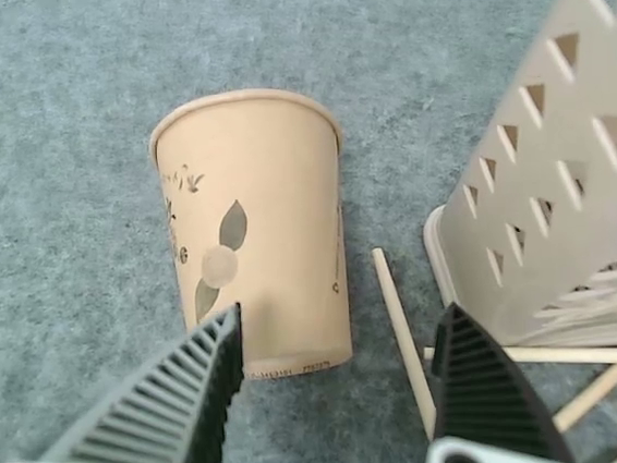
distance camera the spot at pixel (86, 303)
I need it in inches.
Looks like 7.9 in.

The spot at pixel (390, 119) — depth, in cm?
The camera is 24.4 cm from the spot at pixel (390, 119).

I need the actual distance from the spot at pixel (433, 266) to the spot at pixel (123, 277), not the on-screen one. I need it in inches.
My estimate is 5.1 in.

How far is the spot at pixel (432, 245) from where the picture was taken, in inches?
Roughly 8.2 in from the viewpoint.

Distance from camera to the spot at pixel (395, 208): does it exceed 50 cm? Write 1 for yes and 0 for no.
0

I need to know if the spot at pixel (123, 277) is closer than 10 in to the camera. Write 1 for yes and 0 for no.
1

